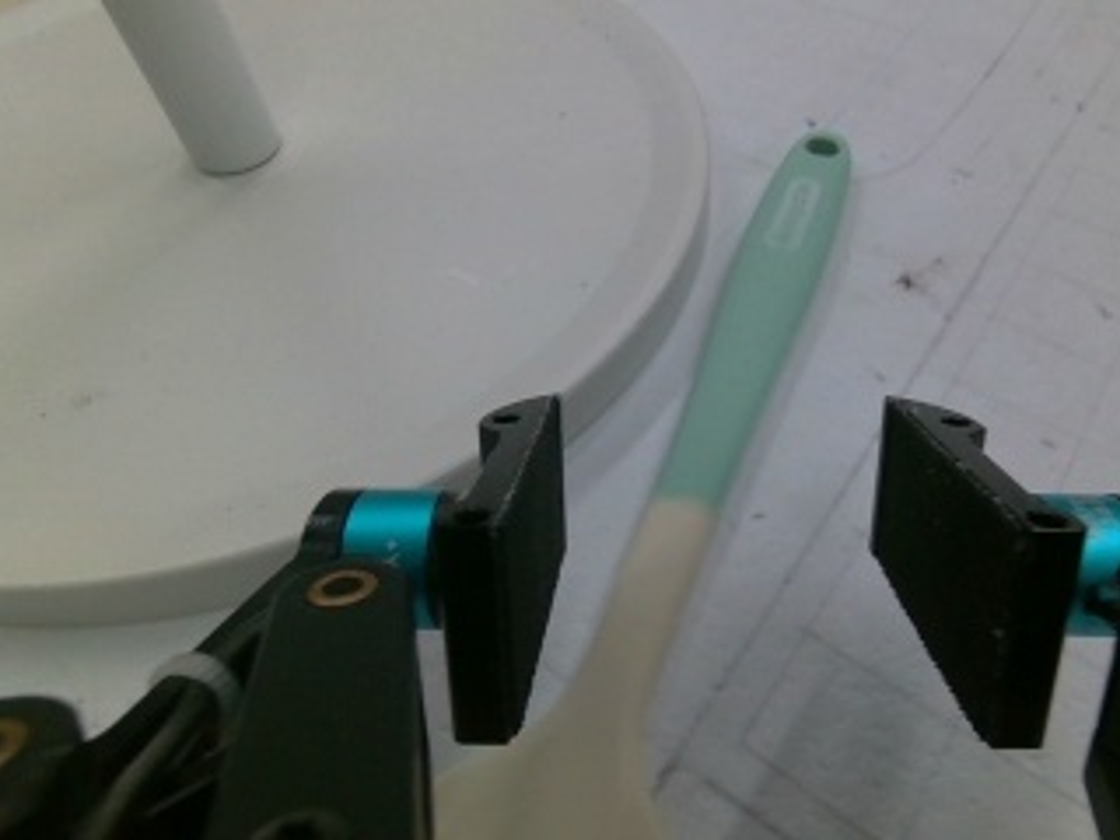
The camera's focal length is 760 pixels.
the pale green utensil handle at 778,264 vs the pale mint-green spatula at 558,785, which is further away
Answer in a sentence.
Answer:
That would be the pale green utensil handle.
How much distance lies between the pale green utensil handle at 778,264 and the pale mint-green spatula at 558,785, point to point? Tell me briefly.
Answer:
Approximately 10.5 centimetres.
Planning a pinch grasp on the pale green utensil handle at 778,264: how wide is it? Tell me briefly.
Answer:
Best guess: 1.6 centimetres.
